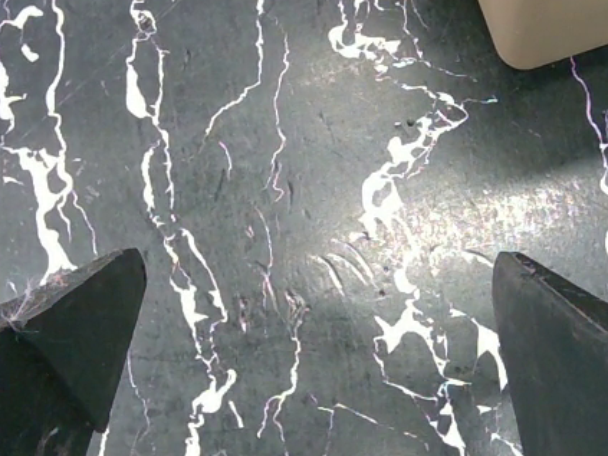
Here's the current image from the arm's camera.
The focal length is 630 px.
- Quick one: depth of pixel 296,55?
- about 0.271 m
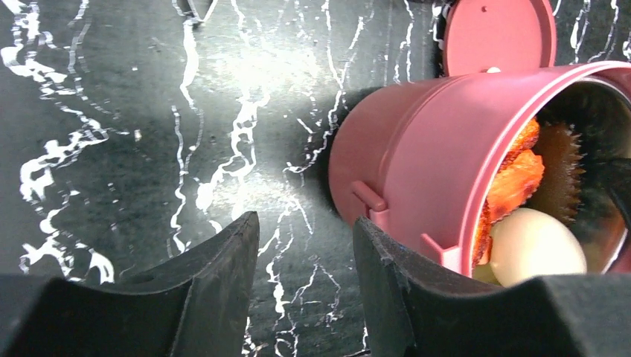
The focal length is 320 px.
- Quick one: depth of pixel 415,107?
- about 0.189 m
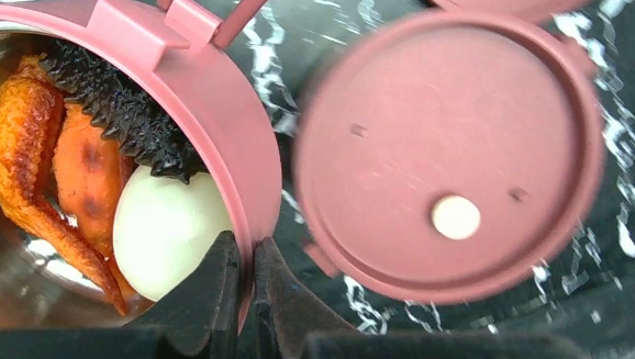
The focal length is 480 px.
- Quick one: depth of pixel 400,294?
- about 0.254 m
